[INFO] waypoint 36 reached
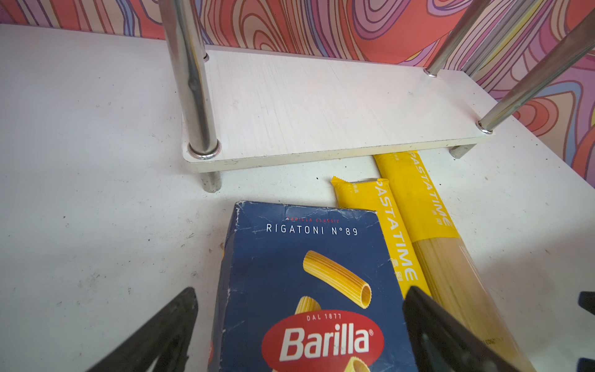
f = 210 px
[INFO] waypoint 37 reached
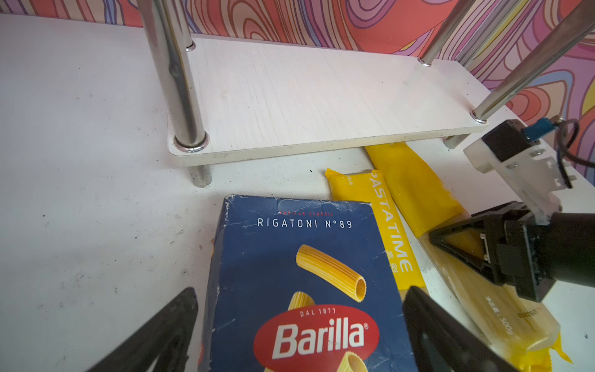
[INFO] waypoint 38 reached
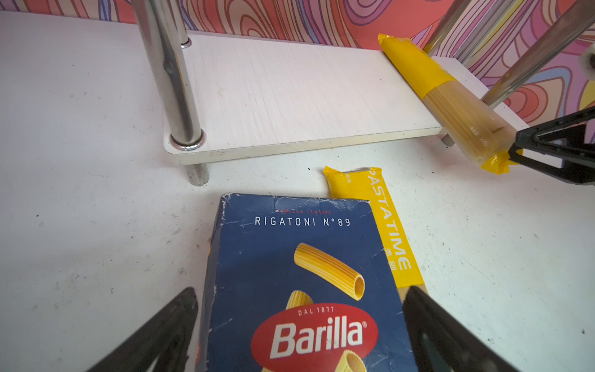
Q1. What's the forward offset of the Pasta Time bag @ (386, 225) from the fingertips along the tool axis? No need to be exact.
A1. Still 5 inches.

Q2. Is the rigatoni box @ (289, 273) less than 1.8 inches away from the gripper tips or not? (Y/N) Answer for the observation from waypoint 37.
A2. N

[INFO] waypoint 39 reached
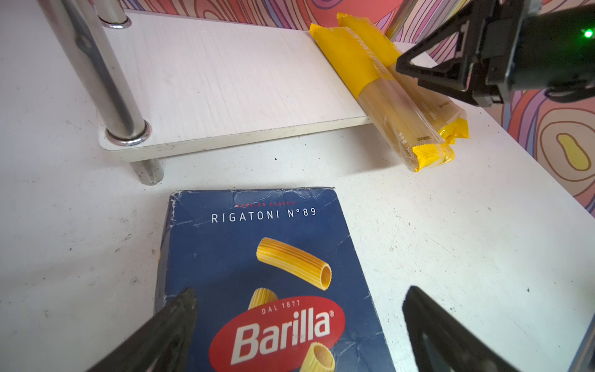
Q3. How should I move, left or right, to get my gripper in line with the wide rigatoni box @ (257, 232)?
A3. Hmm, left.

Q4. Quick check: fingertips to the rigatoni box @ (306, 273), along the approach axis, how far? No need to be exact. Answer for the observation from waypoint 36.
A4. Approx. 2 inches.

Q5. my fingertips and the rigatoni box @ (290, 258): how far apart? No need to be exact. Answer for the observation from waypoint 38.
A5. 3 inches away.

